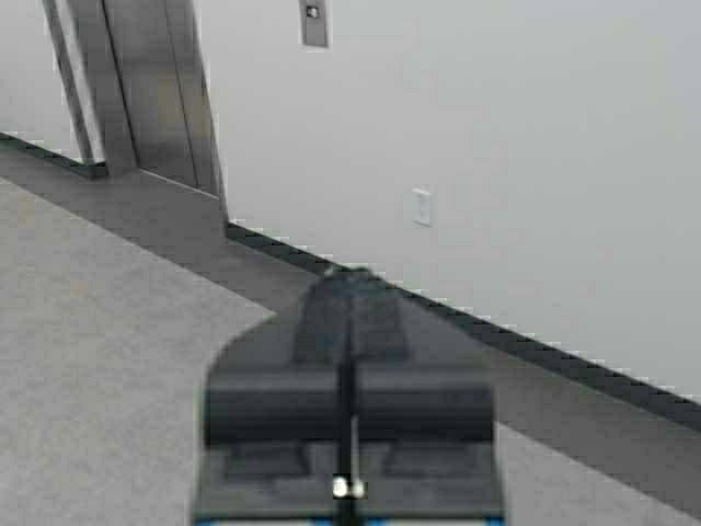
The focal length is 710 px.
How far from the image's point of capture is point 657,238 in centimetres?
167.5

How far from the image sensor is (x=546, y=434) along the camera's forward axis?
5.910 ft

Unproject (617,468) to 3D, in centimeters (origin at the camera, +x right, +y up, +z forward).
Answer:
(58.3, -53.6, 168.0)

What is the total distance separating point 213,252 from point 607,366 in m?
1.654

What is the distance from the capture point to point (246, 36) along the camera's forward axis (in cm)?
241.5

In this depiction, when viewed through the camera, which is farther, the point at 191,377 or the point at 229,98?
the point at 229,98

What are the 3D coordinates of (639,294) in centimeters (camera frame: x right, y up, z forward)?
(66.6, -11.9, 176.3)

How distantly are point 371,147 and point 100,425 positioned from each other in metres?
1.142

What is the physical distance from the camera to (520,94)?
1.784m

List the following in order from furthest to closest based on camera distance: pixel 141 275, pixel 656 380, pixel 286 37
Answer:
1. pixel 141 275
2. pixel 286 37
3. pixel 656 380

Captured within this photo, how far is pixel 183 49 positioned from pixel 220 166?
69.9cm

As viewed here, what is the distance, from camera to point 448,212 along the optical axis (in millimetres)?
2091

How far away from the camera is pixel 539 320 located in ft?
6.600

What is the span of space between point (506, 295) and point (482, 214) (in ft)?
0.840

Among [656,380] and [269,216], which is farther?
[269,216]

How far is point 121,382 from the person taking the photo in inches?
82.96

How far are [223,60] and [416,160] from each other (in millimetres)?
914

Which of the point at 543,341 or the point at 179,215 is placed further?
the point at 179,215

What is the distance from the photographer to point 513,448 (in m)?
1.760

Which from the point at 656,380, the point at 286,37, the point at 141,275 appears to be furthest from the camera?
the point at 141,275

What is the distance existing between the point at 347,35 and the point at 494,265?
32.35 inches

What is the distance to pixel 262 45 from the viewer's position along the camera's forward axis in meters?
2.382

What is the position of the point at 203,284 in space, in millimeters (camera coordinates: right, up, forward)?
(-652, -140, 2630)
